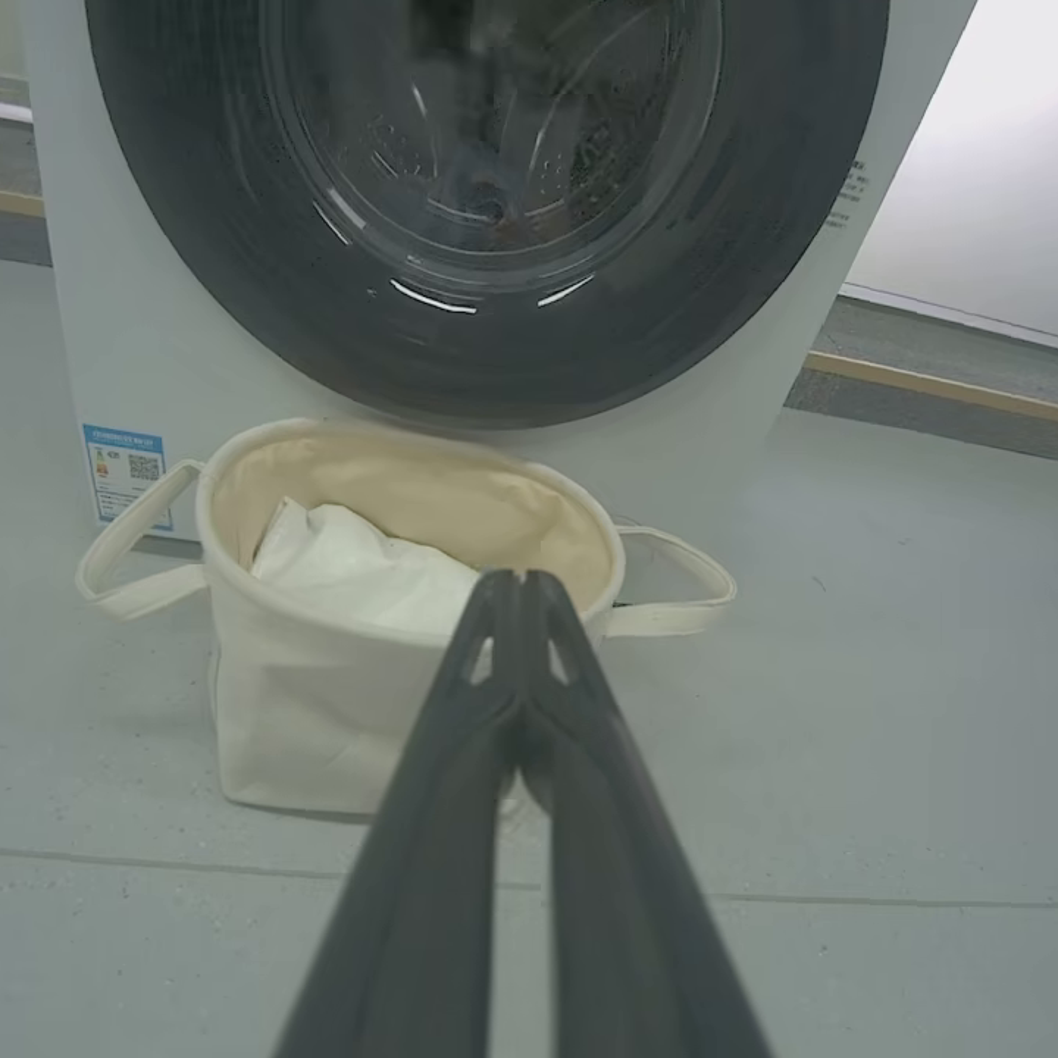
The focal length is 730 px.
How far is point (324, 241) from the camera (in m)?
0.52
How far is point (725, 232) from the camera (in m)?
0.49
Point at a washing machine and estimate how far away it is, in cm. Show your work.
Position in the image: (465, 218)
Edge pixels: (55, 271), (847, 271)
Apparent size = 847 − 55 = 792 px
Actual size ≈ 59.3 cm
Distance from the camera = focal length × actual size ÷ apparent size = 730 × 59.3 ÷ 792 = 54.7 cm
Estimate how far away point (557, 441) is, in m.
0.64
